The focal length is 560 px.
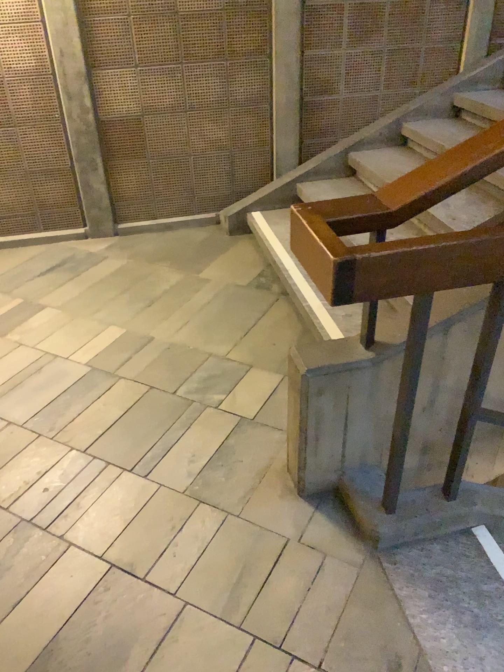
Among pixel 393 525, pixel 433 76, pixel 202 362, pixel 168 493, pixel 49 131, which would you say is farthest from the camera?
pixel 433 76

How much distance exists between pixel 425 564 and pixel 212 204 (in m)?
2.62

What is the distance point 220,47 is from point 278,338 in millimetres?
1762

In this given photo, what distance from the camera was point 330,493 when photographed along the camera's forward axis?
5.82ft

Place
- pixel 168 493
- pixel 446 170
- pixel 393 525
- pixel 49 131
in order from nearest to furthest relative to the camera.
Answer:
pixel 446 170
pixel 393 525
pixel 168 493
pixel 49 131

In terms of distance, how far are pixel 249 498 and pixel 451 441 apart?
659 millimetres

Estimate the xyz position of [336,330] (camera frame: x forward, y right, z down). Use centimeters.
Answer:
(219, 33, 1)

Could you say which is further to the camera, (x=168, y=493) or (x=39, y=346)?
(x=39, y=346)

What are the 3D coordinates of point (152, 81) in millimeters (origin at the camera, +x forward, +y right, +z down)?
(3152, -555, -1392)

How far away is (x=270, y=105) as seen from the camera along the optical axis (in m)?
3.38

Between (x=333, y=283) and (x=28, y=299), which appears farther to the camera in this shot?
(x=28, y=299)

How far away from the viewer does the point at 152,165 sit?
134 inches

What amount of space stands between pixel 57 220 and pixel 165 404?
181 cm

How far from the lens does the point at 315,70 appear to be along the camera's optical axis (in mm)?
3324

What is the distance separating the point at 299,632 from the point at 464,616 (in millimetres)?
429

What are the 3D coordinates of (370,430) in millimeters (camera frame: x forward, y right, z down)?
(1683, 358, 306)

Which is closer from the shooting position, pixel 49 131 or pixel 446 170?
pixel 446 170

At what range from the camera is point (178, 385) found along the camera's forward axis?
2.28 meters

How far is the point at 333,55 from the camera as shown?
3303mm

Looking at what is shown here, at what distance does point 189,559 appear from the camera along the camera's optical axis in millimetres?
1604

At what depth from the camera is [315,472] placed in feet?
5.66

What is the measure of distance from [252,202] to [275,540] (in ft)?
7.83

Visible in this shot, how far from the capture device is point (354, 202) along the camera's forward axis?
1.37 meters
